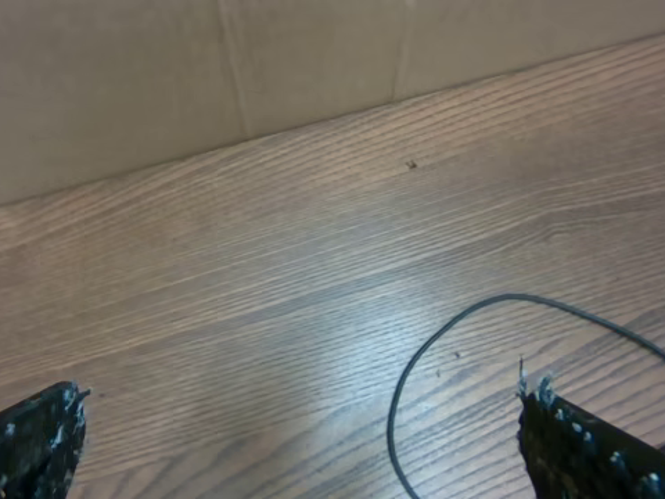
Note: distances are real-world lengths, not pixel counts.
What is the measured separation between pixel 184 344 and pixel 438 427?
20.6 centimetres

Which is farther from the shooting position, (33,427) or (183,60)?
(183,60)

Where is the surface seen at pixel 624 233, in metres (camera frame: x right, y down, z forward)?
(0.250, -0.014, 0.399)

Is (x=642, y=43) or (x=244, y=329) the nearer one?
(x=244, y=329)

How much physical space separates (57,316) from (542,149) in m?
0.46

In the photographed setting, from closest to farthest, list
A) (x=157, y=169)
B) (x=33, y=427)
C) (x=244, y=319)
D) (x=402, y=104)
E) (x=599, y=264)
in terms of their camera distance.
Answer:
(x=33, y=427), (x=244, y=319), (x=599, y=264), (x=157, y=169), (x=402, y=104)

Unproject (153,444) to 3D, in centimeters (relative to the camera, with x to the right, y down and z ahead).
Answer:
(-13.5, 14.6, 32.9)

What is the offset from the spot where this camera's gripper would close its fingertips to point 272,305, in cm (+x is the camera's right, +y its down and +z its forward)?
(-4.4, 1.2, 27.4)

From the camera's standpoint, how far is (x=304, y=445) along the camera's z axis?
332mm

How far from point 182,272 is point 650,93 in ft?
1.57

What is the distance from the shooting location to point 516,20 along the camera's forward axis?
1.321 ft

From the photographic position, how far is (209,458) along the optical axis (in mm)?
327

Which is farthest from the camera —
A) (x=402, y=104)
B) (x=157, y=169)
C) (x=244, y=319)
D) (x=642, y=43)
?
(x=642, y=43)

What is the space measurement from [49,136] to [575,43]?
1.621 ft

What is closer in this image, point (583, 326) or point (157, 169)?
point (583, 326)

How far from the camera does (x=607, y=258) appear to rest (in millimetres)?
390

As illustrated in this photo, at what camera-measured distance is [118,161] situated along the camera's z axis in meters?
0.40

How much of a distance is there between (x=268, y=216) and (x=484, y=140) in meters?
0.22

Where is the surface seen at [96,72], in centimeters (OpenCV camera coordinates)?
(-17.0, -12.7, 31.3)

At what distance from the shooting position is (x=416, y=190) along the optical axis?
16.19 inches

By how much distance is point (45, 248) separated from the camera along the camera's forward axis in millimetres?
383

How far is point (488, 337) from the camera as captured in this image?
14.34 inches

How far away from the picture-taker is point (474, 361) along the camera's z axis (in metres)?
0.36

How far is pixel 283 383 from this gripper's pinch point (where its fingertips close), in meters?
0.26

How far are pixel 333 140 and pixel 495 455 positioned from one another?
0.970 ft

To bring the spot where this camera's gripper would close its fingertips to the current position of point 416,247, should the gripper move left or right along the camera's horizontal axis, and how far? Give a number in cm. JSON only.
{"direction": "right", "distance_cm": 7.7}

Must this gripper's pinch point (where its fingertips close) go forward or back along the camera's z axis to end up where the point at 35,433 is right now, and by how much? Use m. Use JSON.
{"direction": "back", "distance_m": 0.019}
